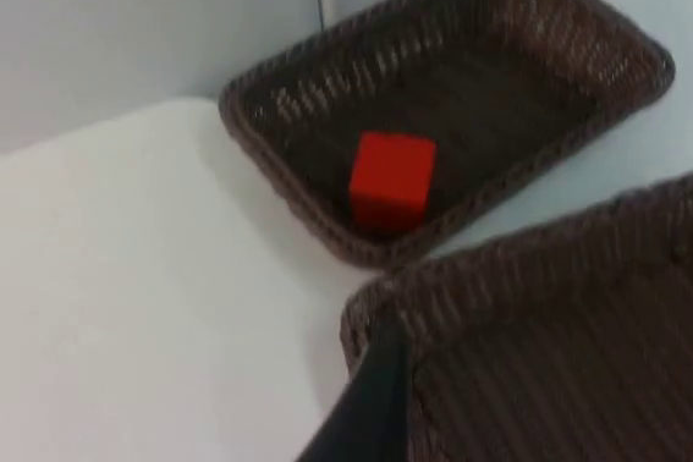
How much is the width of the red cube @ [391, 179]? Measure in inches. The red cube @ [391, 179]: about 2.0 inches.
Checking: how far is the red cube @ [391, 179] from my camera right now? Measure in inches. I'd estimate 18.9 inches.
